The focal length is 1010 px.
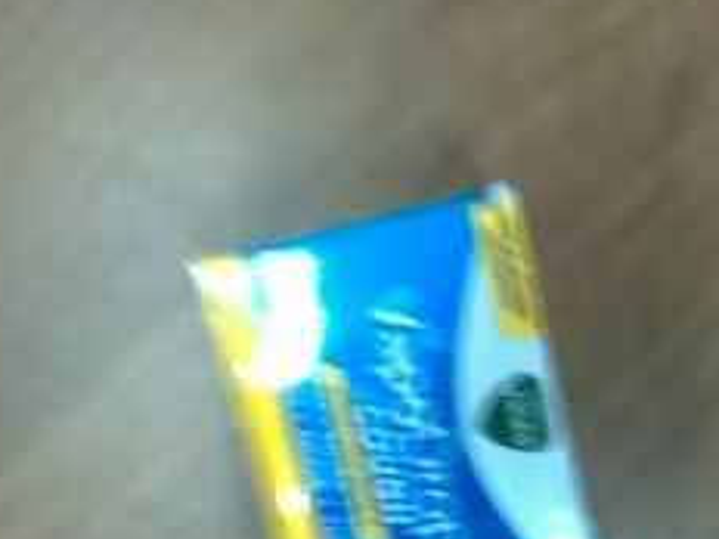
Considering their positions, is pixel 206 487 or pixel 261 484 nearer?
pixel 261 484

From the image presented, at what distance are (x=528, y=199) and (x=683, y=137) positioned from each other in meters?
0.046

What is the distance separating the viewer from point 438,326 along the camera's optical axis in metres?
0.253

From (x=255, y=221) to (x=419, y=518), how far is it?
0.093 metres

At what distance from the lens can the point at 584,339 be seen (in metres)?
0.284

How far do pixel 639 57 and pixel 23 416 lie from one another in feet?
0.657

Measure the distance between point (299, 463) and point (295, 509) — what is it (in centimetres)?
1.2

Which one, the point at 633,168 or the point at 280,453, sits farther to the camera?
the point at 633,168

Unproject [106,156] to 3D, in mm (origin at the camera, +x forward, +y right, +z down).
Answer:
(282, -70, -31)

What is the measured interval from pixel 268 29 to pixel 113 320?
0.301 feet

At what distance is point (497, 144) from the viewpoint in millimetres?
283

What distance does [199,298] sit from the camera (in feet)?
0.928

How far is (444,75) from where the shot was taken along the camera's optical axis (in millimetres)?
283

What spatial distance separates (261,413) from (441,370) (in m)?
0.047

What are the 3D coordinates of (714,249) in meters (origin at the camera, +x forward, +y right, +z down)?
(0.285, 0.100, -0.005)

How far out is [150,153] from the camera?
282 millimetres

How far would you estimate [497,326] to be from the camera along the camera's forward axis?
0.254 meters

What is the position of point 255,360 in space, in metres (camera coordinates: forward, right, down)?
(0.253, -0.026, 0.023)

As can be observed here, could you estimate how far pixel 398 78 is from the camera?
28.3 cm

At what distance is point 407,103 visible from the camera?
11.13 inches

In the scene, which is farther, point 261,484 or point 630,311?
point 630,311
